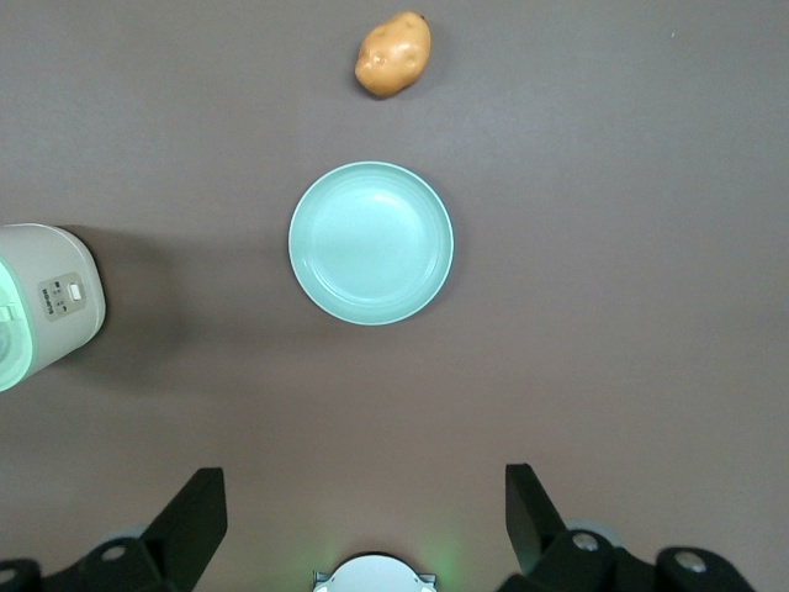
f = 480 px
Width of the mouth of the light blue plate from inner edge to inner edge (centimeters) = 18.3
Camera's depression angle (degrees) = 76
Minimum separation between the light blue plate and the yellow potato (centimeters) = 7.0
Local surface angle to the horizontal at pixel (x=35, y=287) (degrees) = 86
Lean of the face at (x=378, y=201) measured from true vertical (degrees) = 88
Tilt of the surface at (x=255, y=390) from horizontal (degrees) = 0
